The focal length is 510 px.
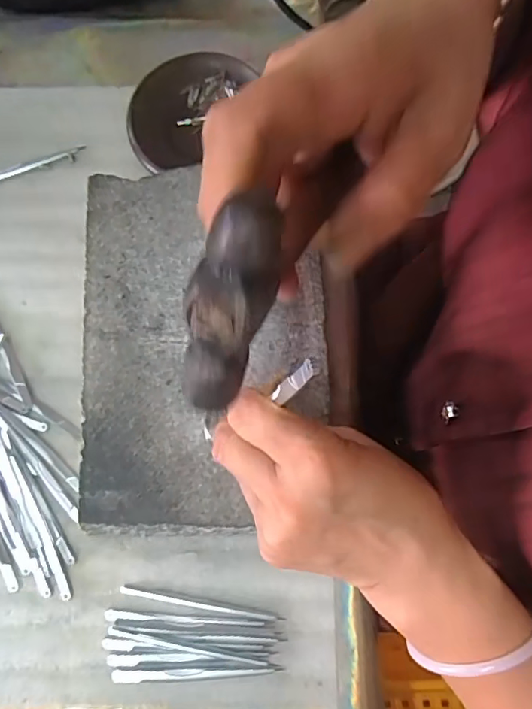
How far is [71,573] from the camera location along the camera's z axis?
308 millimetres

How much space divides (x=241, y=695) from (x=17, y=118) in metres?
0.458

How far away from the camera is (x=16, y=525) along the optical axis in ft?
1.012

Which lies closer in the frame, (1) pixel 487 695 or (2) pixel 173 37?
(1) pixel 487 695

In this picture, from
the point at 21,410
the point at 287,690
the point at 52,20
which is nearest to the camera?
the point at 287,690

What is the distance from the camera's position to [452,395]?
29.4 cm

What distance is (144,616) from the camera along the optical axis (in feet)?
0.998

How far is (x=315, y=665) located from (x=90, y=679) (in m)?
0.146

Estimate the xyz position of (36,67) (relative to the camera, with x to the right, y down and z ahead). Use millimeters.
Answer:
(-192, -226, 436)

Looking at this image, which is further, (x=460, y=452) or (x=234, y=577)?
(x=234, y=577)

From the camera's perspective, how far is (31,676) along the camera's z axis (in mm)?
283

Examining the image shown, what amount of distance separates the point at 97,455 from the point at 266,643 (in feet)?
0.540

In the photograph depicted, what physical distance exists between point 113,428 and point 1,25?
1.279 feet

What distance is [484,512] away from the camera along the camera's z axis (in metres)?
0.261

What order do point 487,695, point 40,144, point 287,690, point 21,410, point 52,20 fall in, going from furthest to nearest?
point 52,20 > point 40,144 > point 21,410 > point 287,690 > point 487,695

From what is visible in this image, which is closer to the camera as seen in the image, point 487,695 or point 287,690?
point 487,695

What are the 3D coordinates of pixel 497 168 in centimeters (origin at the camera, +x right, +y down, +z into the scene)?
(12.0, -9.4, 31.7)

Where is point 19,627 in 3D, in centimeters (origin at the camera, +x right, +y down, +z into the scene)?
(-16.3, 18.1, 29.2)

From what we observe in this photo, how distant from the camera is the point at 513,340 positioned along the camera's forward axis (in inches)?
10.37

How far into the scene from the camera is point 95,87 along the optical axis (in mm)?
440

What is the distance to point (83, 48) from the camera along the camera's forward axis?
45.8 cm

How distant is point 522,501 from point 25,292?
344 millimetres

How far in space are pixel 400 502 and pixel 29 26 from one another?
49.1cm
